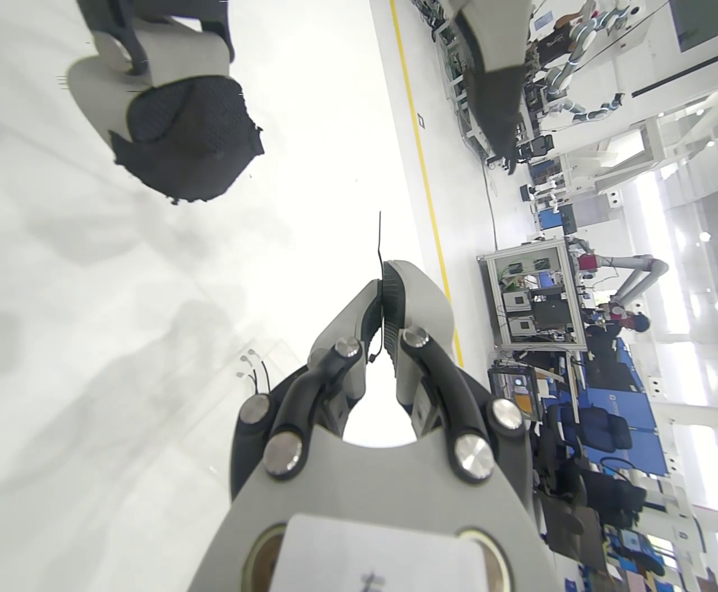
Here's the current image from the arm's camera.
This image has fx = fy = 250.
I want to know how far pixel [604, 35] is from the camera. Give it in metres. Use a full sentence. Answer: Pixel [604, 35] is at a depth of 2.828 m.
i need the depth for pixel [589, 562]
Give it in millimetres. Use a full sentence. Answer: Pixel [589, 562] sits 2994 mm from the camera.
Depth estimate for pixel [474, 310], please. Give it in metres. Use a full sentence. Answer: The depth of pixel [474, 310] is 2.827 m.
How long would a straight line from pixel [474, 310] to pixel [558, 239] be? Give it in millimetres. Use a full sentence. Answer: Pixel [474, 310] and pixel [558, 239] are 1224 mm apart.
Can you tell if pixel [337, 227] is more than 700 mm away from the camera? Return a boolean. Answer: false
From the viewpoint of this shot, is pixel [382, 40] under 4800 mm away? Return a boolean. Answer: true
